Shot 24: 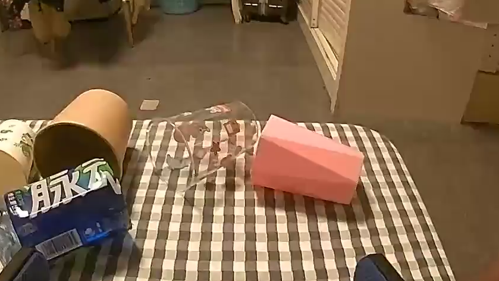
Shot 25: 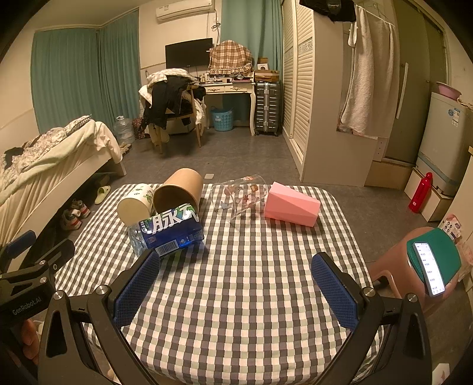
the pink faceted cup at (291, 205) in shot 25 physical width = 2.3 inches
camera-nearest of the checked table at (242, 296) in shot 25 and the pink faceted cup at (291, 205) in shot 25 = The checked table
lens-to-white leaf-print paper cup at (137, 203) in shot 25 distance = 11.9 inches
